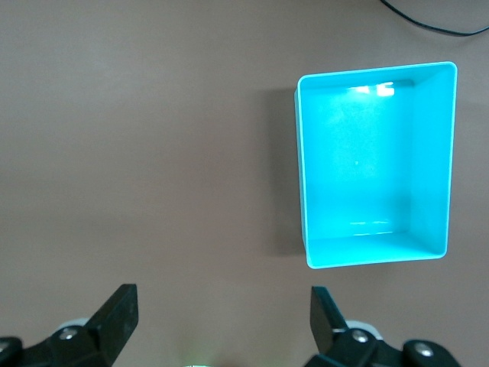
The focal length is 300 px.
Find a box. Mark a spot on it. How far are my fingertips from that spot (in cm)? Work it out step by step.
Where the fingertips would meet: pixel (226, 292), depth ≈ 16.4 cm
Box: pixel (374, 164), depth ≈ 57.4 cm
Ahead = object depth - fingertip depth = 57.4 - 16.4 = 41.0 cm
Right of the fingertips ≈ 26.1 cm
Down from the fingertips ≈ -9.9 cm
Straight-line distance = sqrt(ahead^2 + right^2 + down^2) = sqrt(41.0^2 + 26.1^2 + (-9.9)^2) = 49.6 cm
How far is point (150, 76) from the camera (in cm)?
54.3
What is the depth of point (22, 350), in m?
0.104
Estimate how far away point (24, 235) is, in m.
0.610
